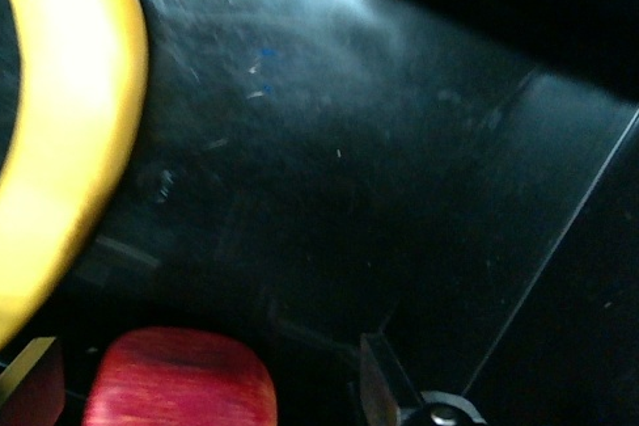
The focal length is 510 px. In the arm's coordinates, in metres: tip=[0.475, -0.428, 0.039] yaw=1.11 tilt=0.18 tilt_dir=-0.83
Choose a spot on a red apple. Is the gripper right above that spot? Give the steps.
Red apple: at (180, 396)
Spot straight below the gripper: (228, 277)
Offset right in the picture ≈ -0.012 m
Offset up in the picture ≈ -0.019 m
Picture right, in the arm's axes = (cos(yaw), sin(yaw)) = (cos(1.11), sin(1.11)) = (0.445, 0.896)
Picture up, in the arm's axes = (-sin(yaw), cos(yaw)) = (-0.896, 0.445)
Move = offset right × picture right + offset up × picture up = -0.012 × (0.445, 0.896) + (-0.019) × (-0.896, 0.445) = (0.012, -0.019) m
Target = tip + move = (0.475, -0.428) + (0.012, -0.019) = (0.487, -0.447) m
Length of the move = √(0.012² + (-0.019)²) = 0.022 m
Lined up (within 0.02 m)? 0.022 ≥ 0.02, so no
